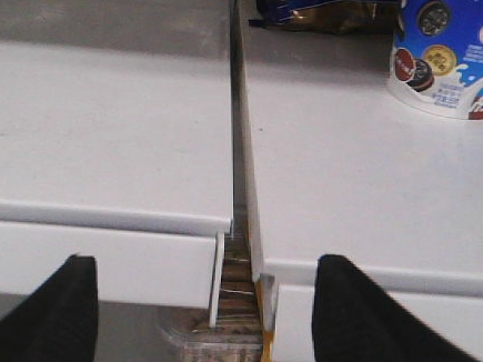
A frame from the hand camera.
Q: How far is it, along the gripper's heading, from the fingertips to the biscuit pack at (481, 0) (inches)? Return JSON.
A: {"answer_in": 7}
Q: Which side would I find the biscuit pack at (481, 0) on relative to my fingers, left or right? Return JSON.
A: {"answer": "right"}
